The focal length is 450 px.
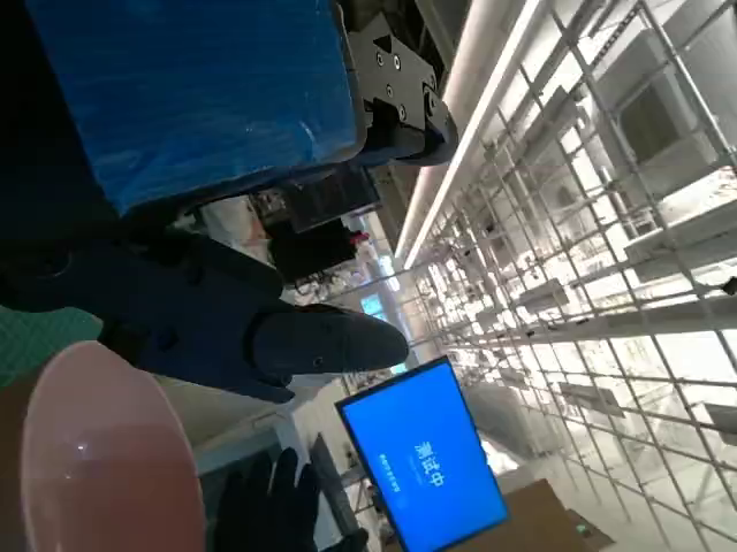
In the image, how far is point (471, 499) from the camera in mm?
1319

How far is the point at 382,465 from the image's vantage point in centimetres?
127.4

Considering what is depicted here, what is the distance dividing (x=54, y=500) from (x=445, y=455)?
1134 mm

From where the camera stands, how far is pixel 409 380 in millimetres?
1287

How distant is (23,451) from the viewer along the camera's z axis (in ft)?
0.712

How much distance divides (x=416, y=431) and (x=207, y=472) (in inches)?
23.21

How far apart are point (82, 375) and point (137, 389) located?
0.056 meters

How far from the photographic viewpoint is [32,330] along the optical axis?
0.397 meters

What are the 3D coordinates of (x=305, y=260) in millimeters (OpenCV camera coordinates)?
(-269, -81, 1992)

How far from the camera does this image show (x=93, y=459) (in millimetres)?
354

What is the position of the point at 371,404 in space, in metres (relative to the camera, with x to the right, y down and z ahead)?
(0.012, 0.352, 1.267)

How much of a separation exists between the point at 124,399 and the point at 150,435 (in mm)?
43

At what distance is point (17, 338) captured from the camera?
375 millimetres

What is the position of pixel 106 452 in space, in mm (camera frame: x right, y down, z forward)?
(-209, 139, 358)

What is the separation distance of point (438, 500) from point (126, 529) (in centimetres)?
111.4

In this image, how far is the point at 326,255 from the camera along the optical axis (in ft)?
6.624

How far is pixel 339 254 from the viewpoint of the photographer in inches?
80.26

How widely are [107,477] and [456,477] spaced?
3.748ft
